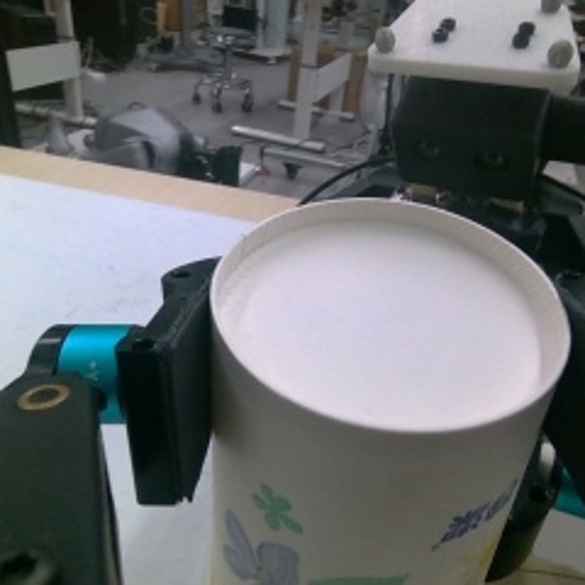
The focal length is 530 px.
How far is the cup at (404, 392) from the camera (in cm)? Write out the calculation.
Real size ~ 4.8 cm
Endpoints: (215, 392), (552, 392)
Size in the image = 552 - 215 = 337 px
Depth = focal length * real size / size in the image = 530 * 4.8 / 337 = 7.5 cm
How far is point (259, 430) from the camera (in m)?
0.07
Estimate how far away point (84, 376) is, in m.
0.08
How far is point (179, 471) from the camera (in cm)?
7.7
